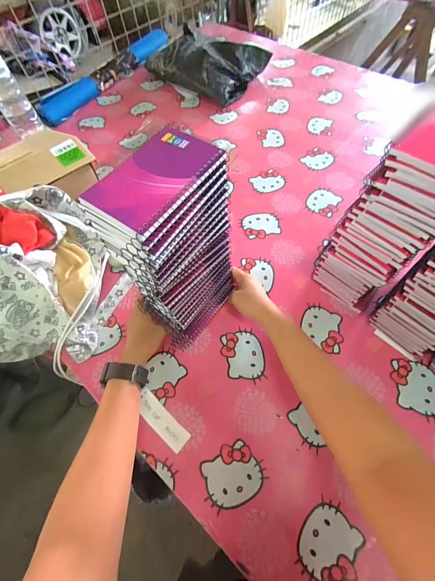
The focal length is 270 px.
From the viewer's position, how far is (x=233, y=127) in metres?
0.775

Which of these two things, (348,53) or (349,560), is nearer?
(349,560)

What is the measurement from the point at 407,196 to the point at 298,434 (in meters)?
0.350

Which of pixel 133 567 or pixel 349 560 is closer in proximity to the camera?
pixel 349 560

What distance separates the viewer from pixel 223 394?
43.8cm

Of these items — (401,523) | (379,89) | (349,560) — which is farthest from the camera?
(379,89)

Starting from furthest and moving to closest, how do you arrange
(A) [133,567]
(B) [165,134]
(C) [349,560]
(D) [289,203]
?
(A) [133,567], (D) [289,203], (C) [349,560], (B) [165,134]

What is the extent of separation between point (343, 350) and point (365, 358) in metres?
0.036

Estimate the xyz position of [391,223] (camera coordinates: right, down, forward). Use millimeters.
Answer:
(217, -84, 335)

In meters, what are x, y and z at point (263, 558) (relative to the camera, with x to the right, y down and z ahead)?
(0.059, 0.342, 0.344)

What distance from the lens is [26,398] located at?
1192 mm

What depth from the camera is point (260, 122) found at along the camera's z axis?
0.777 meters

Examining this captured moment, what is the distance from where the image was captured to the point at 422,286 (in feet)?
1.168

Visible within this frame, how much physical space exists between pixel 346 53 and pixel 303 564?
2.782 m

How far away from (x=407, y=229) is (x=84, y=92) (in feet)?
3.300

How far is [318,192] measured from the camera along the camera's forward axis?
635 mm

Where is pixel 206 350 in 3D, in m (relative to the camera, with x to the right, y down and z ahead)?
(-0.019, 0.106, 0.473)

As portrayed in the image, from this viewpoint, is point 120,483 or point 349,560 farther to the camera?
point 349,560

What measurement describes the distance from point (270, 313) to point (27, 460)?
1380 millimetres

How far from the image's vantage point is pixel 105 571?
247 mm

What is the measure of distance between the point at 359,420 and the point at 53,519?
0.326 metres

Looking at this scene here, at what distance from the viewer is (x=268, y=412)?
42.2 centimetres

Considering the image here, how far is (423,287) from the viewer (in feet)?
1.168
